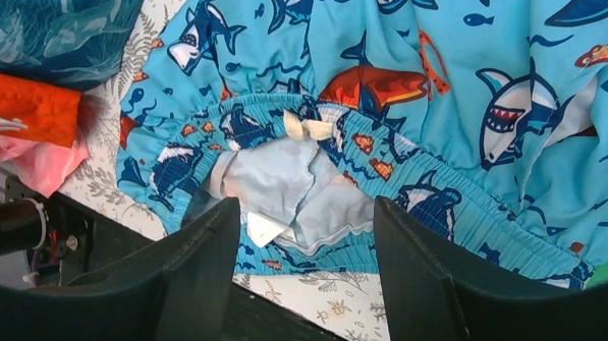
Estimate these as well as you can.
How far to go forward till I'm level with the waistband at [305, 212]? Tell me briefly.
Around 5.7 centimeters forward.
